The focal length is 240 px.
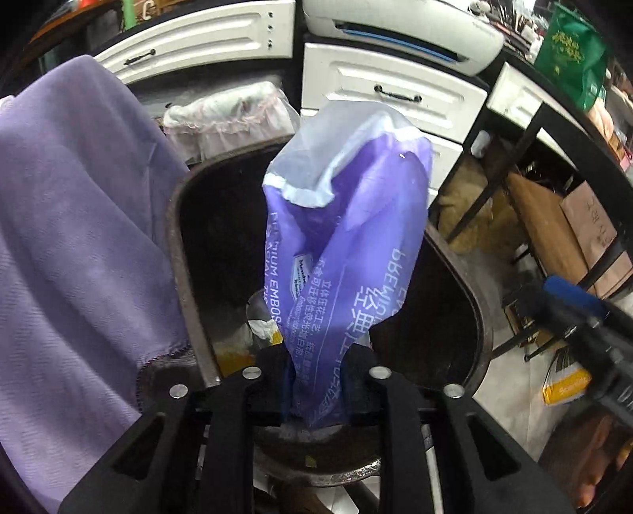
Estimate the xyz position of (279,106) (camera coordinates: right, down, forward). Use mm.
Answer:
(-85, -363, 462)

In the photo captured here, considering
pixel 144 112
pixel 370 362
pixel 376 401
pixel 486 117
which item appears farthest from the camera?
pixel 486 117

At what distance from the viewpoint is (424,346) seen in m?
0.229

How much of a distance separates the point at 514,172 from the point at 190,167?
908 mm

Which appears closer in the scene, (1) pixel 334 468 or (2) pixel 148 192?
(1) pixel 334 468

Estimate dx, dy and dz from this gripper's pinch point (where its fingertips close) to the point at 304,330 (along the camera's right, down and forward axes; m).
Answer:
(-0.004, -0.011, -0.046)

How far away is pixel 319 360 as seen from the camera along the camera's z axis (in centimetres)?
8.5

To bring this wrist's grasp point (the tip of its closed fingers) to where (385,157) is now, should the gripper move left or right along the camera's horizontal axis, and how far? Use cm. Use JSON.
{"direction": "right", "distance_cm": 2.1}

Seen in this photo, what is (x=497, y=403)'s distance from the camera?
57.7 cm

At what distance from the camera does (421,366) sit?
22.7 cm

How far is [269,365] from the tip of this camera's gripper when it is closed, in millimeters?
47

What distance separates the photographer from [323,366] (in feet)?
0.280

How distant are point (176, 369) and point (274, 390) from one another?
6.31 inches

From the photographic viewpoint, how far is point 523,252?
83.4cm

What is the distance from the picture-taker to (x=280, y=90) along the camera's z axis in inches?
17.82

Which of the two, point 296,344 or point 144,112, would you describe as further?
point 144,112

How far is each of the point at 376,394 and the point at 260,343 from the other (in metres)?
0.386

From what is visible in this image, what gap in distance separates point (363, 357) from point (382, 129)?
0.084 meters

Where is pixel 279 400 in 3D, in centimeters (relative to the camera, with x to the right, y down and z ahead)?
(-1.2, 4.4, 6.9)

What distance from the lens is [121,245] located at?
4.63 inches

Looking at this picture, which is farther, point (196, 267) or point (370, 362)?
point (196, 267)

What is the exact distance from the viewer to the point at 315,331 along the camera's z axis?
84 mm

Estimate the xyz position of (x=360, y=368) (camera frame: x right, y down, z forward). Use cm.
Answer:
(1.6, 3.8, 8.3)

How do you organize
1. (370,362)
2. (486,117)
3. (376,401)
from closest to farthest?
(376,401)
(370,362)
(486,117)

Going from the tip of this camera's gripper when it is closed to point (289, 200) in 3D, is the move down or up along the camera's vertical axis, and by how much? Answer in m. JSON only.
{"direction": "up", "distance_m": 0.057}

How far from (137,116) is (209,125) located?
369mm

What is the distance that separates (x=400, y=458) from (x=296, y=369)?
5.6 centimetres
